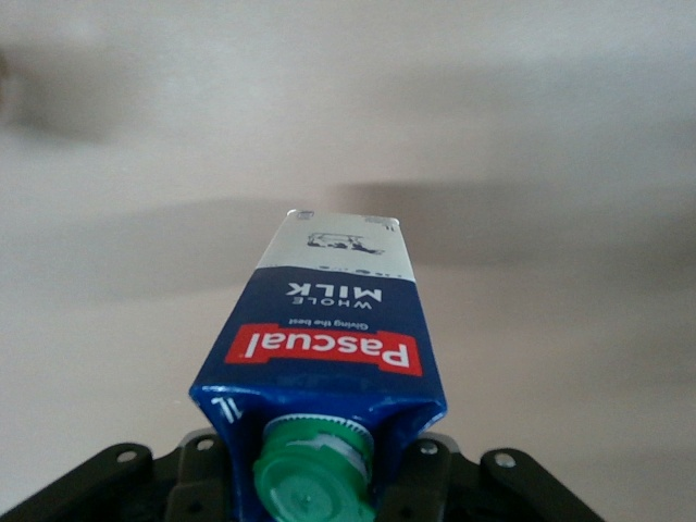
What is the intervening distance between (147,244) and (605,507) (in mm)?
668

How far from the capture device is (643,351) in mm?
469

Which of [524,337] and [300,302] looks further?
[524,337]

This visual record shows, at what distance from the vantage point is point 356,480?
0.352 feet

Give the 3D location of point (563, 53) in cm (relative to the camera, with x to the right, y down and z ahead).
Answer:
(17.7, -17.7, 34.8)

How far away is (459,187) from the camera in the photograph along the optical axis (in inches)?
15.43

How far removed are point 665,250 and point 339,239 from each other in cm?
38.6

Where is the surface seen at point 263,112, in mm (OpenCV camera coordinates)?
(-76, -132, 362)

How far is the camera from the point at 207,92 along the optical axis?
35.5 centimetres

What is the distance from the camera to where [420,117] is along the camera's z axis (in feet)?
1.20

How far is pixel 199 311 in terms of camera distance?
0.44m

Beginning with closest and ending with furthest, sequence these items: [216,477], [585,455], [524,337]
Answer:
[216,477], [524,337], [585,455]

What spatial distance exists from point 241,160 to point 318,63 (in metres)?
0.11

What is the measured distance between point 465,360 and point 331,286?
1.155 feet

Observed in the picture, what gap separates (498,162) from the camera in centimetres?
38.3

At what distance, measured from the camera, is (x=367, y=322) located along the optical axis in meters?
0.14

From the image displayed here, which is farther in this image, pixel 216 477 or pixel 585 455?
pixel 585 455

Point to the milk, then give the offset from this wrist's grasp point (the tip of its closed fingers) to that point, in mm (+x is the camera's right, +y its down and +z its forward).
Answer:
(326, 348), offset (3, -38, -40)

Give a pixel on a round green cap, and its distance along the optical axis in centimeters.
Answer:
(313, 479), 10.5 centimeters
